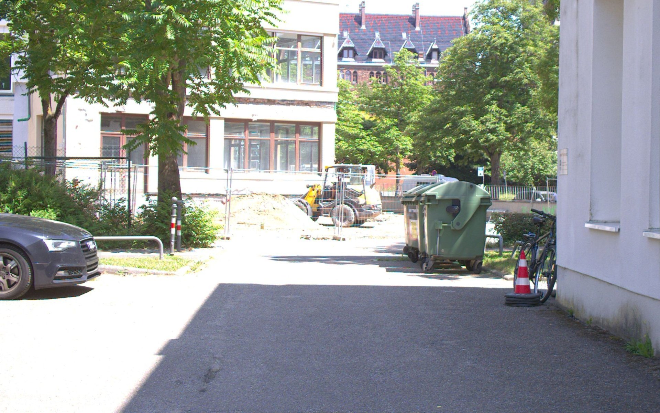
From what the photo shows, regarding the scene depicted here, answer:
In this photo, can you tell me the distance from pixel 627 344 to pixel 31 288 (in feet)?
22.4

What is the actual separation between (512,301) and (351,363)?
5061 millimetres

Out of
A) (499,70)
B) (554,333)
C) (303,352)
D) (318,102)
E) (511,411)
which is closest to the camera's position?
(511,411)

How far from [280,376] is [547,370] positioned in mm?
2083

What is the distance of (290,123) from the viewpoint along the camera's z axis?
5644 cm

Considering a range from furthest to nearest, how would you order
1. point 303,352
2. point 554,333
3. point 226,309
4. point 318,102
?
point 318,102, point 226,309, point 554,333, point 303,352

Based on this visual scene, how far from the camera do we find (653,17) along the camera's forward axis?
10023 mm

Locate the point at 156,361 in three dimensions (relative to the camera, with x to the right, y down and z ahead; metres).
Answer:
(-1.38, 1.28, 9.51)

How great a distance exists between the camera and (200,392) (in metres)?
8.23

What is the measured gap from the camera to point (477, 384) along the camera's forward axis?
8.55m

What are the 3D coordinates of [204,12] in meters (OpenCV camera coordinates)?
(-2.34, -3.56, 22.23)

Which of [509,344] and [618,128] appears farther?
[618,128]

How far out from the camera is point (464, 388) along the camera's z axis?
837cm

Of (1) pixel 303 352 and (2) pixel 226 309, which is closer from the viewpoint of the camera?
(1) pixel 303 352

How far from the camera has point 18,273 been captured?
13.6 meters

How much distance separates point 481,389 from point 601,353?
2144mm

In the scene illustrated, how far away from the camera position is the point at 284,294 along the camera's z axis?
48.2 feet

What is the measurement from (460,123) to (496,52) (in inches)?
286

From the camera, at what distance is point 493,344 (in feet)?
34.9

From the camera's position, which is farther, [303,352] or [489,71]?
[489,71]

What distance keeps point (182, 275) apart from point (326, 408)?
9.62 meters

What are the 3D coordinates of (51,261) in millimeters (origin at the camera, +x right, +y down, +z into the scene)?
(-3176, 677, 13546)

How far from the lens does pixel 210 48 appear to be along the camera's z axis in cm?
2304
